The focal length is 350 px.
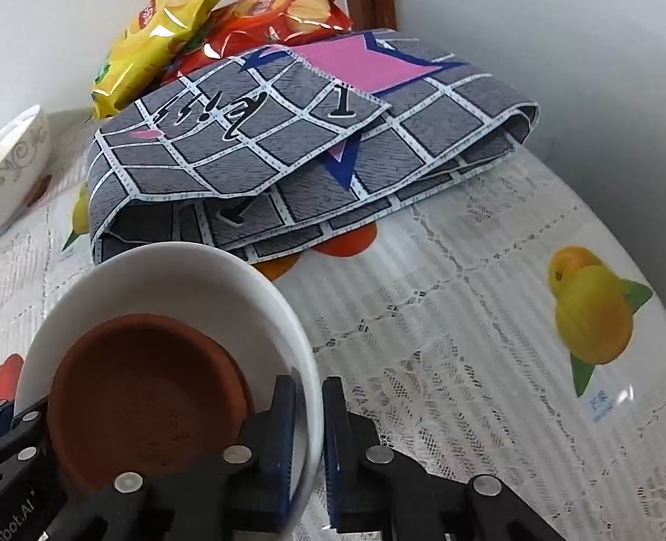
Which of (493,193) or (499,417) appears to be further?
(493,193)

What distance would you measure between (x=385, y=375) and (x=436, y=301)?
0.042 metres

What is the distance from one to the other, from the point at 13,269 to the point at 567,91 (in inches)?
20.96

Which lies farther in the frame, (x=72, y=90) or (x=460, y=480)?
(x=72, y=90)

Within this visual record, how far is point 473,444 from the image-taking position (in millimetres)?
120

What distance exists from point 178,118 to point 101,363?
6.91 inches

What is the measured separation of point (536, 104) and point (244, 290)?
0.177 metres

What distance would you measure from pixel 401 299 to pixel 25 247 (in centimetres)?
31.5

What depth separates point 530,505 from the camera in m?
0.100

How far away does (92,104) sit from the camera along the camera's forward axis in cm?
34.8

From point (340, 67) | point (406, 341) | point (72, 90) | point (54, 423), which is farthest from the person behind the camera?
point (72, 90)

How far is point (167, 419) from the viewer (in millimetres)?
111

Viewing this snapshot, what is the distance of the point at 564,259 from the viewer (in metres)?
0.158

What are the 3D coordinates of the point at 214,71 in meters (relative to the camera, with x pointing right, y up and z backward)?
(-0.083, 0.148, -0.216)

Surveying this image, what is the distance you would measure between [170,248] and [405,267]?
0.348 ft

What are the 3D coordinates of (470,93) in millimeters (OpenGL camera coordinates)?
(79, 101, -169)

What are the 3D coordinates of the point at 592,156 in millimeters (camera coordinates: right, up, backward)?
(253, 116, -257)

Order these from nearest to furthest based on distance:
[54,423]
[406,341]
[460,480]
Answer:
[54,423], [460,480], [406,341]

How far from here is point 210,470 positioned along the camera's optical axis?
0.216ft

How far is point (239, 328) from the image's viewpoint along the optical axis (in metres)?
0.118

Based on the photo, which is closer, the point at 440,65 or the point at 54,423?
the point at 54,423

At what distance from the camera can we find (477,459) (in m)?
0.116

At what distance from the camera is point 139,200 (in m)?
0.121
